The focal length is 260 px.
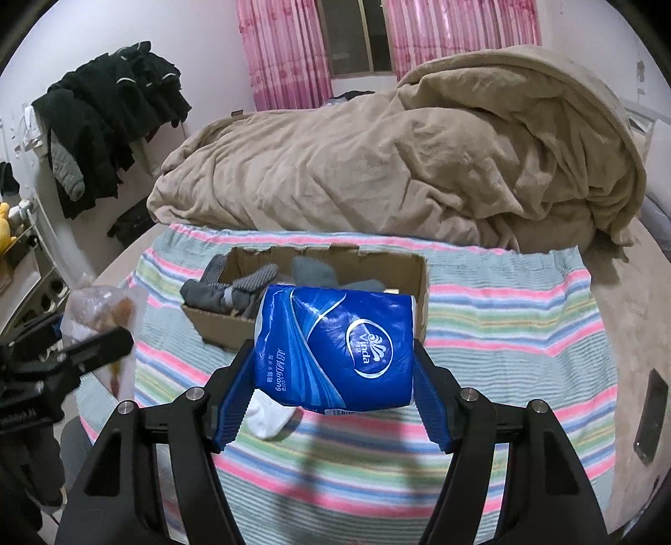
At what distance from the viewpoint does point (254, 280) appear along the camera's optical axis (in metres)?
0.267

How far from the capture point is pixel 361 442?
7.47 inches

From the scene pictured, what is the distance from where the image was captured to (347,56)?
197.1 cm

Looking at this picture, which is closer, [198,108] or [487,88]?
[487,88]

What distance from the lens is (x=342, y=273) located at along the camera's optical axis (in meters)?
0.309

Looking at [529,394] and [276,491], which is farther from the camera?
[529,394]

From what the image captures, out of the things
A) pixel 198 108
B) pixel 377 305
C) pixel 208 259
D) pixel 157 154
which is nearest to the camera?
pixel 377 305

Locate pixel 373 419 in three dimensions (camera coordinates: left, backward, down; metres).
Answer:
(-0.038, -0.205, 0.130)

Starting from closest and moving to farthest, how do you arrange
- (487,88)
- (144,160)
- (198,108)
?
(487,88) → (144,160) → (198,108)

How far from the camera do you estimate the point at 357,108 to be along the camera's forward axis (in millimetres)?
518

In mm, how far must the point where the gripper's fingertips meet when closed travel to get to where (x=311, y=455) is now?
132

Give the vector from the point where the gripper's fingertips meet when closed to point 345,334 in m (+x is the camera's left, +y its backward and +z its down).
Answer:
(-0.005, 0.023, -0.012)

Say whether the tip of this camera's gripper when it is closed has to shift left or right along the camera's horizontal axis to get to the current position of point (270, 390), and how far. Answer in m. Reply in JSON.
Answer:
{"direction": "left", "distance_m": 0.027}

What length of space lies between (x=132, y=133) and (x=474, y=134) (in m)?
1.694

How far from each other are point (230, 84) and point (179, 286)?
2.689 metres

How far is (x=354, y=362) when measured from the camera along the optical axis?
0.330ft

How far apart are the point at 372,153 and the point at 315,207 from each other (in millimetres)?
133

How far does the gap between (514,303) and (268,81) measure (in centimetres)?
300.1

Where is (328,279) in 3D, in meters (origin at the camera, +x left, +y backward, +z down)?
(0.002, -0.259, 0.004)

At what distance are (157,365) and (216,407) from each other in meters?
0.282

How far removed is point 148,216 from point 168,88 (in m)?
0.850

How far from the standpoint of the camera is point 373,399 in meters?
0.096

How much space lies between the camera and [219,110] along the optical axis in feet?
6.568

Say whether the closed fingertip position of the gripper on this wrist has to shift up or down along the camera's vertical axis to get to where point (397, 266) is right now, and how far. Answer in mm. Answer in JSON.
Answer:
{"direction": "up", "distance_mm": 47}

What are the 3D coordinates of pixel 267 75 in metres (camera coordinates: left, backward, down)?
(0.691, -2.109, -2.159)

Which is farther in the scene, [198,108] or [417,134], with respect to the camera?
[198,108]

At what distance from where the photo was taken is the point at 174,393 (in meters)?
0.239
